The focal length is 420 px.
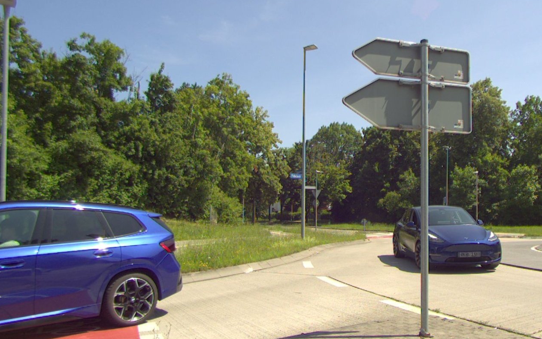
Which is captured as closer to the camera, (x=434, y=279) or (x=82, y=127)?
(x=434, y=279)

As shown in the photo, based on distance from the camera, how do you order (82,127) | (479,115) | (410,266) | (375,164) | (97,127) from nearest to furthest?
(410,266) → (82,127) → (97,127) → (479,115) → (375,164)

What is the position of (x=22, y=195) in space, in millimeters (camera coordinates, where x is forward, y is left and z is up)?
(19003, 10499, -1107)

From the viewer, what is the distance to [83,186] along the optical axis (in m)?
21.0

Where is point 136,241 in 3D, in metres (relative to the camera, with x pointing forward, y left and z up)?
(6.02, 1.86, -0.97)

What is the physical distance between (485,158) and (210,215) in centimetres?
3614

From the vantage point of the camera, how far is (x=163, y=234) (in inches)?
243

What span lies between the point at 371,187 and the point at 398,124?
189ft

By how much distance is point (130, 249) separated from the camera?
575 cm

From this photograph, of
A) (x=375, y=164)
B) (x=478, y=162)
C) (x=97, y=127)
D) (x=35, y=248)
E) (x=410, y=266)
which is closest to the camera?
(x=35, y=248)

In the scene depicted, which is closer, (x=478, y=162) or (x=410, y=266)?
(x=410, y=266)

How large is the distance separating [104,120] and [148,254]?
20.3m

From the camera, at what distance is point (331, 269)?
1005 cm

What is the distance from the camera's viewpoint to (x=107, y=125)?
80.1 ft

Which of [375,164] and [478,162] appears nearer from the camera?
[478,162]

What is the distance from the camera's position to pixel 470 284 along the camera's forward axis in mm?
7602

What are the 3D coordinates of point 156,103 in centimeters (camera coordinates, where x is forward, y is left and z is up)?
(2732, 698, 386)

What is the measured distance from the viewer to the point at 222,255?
37.0ft

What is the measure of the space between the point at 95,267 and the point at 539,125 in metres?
55.1

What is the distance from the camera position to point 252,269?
1057cm

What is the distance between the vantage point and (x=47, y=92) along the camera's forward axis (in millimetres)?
22950

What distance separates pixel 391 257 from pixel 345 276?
3.71 meters

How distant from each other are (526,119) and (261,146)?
3394 cm
